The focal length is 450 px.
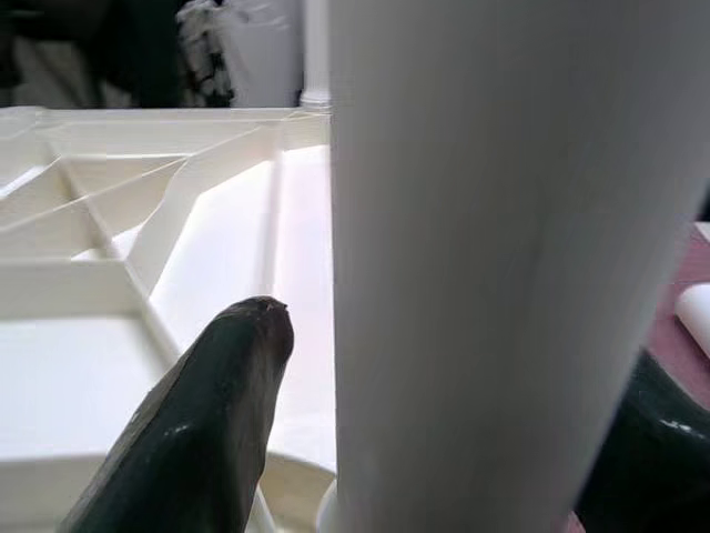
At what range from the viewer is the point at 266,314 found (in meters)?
0.09

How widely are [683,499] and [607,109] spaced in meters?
0.05

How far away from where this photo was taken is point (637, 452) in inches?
2.35

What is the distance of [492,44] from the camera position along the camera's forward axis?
0.04m

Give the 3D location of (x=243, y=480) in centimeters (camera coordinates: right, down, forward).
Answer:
(-1.7, 3.2, 6.6)

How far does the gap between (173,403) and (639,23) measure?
7.1 centimetres

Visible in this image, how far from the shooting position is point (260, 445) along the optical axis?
7.5 cm

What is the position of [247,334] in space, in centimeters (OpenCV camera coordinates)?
(-1.8, 1.2, 7.6)

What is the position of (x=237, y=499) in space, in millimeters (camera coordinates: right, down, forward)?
(-17, 34, 63)

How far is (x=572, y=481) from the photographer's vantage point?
65 mm

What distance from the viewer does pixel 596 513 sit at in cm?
6.5

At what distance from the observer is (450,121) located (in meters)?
0.05

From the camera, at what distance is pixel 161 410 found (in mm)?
61

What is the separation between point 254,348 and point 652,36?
6.7cm

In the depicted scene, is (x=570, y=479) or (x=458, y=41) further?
(x=570, y=479)

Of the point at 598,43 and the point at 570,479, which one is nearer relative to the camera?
the point at 598,43

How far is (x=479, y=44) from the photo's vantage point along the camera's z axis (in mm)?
44

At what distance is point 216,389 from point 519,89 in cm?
5.4

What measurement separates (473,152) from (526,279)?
0.02m
